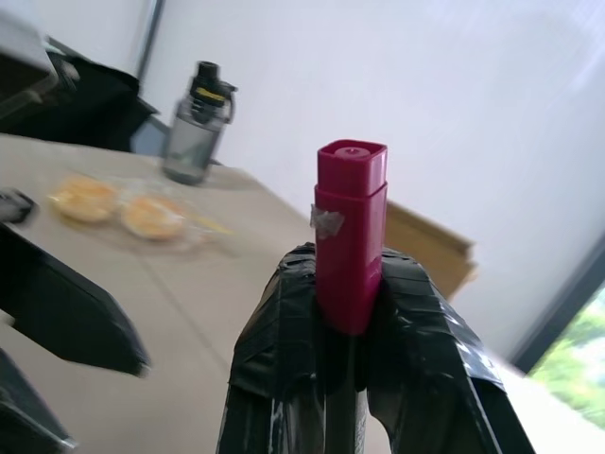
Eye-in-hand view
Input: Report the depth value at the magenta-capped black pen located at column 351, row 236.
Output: The camera is separated from the magenta-capped black pen located at column 351, row 236 by 6.0 cm.
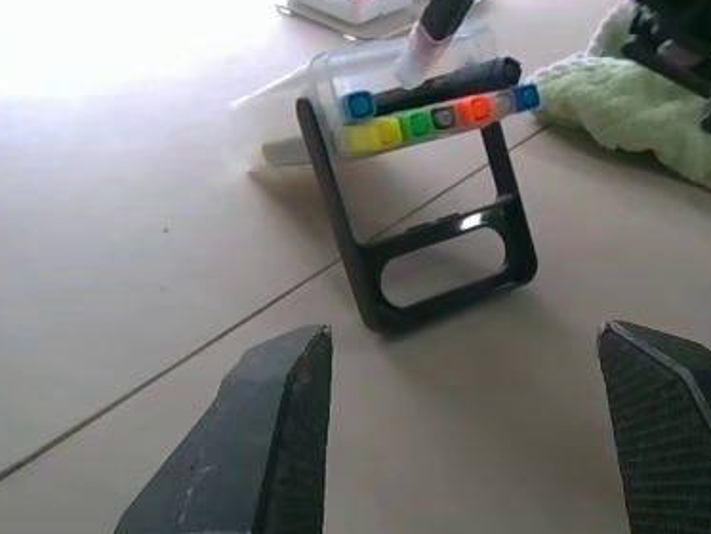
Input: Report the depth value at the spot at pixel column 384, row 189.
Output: The camera is separated from the spot at pixel column 384, row 189 by 36.8 cm.
